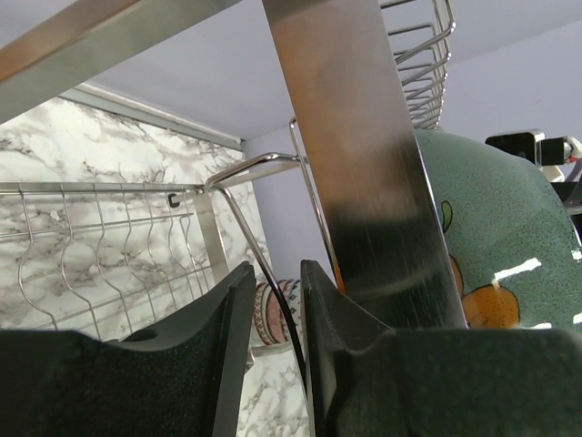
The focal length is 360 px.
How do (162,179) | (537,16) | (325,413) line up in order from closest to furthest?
(325,413), (162,179), (537,16)

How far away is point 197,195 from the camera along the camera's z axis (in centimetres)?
63.4

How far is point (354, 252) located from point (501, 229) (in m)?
0.066

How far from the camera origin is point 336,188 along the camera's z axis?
0.135 m

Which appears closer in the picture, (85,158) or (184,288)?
(85,158)

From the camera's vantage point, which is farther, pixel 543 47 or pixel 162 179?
pixel 543 47

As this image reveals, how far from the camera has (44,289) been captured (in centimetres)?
35.3

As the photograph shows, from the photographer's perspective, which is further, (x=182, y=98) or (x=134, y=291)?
(x=182, y=98)

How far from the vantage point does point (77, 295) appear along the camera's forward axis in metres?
0.383

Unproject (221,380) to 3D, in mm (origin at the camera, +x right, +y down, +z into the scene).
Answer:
(-17, 36, 81)

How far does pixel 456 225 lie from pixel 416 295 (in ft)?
0.136

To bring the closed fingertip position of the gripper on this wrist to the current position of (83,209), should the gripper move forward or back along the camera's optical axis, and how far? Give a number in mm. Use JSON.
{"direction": "forward", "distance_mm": 268}

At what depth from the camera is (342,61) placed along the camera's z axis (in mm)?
132

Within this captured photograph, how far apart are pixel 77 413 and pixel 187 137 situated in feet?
2.219

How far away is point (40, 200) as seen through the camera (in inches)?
14.65

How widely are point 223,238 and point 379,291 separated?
22.65 inches

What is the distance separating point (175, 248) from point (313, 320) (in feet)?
1.645

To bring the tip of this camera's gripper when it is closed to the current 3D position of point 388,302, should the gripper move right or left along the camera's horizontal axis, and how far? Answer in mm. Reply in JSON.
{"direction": "right", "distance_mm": 43}

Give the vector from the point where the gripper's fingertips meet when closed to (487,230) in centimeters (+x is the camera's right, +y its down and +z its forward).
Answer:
(8.9, -1.5, 0.1)

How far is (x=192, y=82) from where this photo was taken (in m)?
0.558

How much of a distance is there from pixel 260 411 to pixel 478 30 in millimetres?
785

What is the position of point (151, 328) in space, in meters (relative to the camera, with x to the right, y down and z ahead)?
(-0.032, 0.023, 0.079)

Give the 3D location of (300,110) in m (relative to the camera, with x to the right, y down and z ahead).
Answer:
(0.002, -0.043, 0.135)

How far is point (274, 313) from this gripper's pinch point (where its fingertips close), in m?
0.467

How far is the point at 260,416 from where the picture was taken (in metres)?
0.650

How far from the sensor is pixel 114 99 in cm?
50.7

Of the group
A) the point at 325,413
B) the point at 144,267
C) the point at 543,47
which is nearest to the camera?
the point at 325,413
